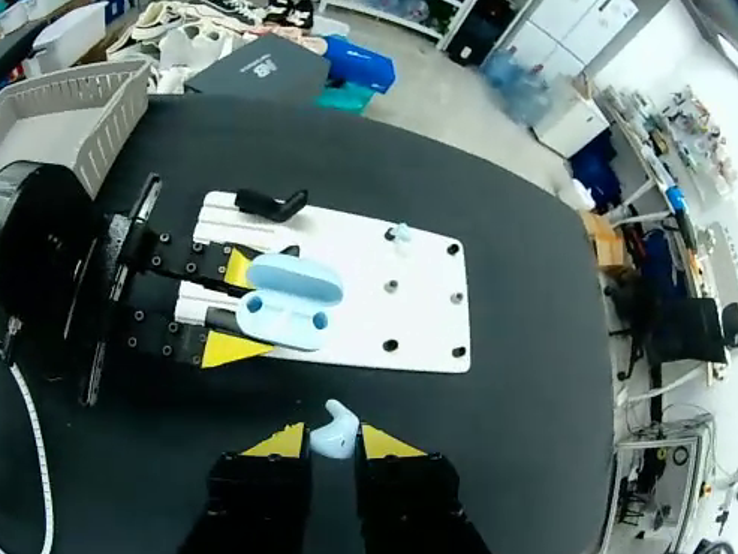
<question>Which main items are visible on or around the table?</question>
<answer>Light-blue case, white board, grippers, grey bin, shoes, boxes</answer>
<question>Check whether the distance from the camera to the case near (285, 300) exceeds 13 inches. Reply YES or NO.</question>
<answer>NO</answer>
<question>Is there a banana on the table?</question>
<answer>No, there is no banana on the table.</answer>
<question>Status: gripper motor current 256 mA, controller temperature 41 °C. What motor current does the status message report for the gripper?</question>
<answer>256 mA</answer>
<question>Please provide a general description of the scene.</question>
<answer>Two grippers with yellow fingertips are working over a dark table in a cluttered room. One is at an open light-blue case above a white board with holes, and the other holds a small light-blue piece. Shoes, boxes and shelving are visible in the background.</answer>
